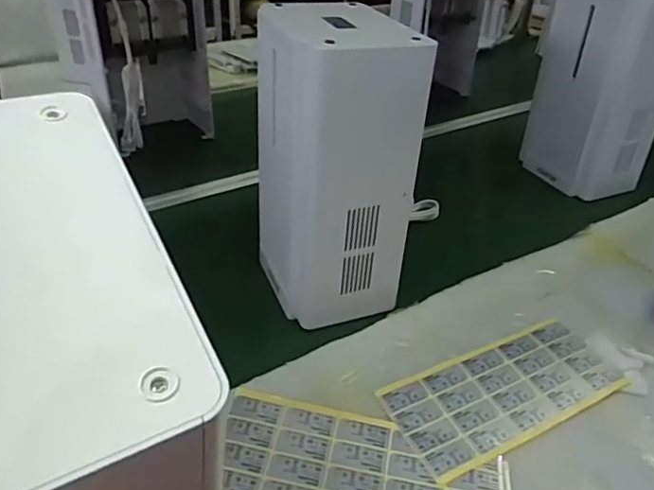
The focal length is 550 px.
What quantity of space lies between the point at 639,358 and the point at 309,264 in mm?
412

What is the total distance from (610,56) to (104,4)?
0.83 metres

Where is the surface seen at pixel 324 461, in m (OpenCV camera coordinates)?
(-0.002, 0.208, 0.540)

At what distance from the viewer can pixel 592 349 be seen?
67.2 cm

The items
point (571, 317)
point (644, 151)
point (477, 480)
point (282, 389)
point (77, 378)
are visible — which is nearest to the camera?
point (77, 378)

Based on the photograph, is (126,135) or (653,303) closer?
(653,303)

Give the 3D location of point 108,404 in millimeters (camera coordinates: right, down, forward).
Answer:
(-67, 49, 173)

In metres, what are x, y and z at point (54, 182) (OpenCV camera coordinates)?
(-0.116, -0.027, 0.237)

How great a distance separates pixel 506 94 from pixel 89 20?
58.77 inches

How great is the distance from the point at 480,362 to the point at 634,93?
0.57 m

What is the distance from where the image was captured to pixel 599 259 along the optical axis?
2.577 feet

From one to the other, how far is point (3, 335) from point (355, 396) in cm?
46.1

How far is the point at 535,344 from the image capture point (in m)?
0.67

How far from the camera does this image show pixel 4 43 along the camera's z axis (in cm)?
139.7

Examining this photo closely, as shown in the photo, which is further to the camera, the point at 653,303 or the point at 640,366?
the point at 653,303

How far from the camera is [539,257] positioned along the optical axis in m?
0.77

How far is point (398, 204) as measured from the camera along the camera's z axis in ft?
2.07

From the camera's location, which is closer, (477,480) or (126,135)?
(477,480)

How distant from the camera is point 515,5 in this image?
1.80 metres

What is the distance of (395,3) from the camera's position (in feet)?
4.08

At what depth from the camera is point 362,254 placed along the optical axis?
0.66 metres

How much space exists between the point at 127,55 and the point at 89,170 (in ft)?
2.61

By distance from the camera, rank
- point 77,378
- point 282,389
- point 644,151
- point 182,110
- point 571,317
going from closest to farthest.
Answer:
point 77,378 → point 282,389 → point 571,317 → point 644,151 → point 182,110
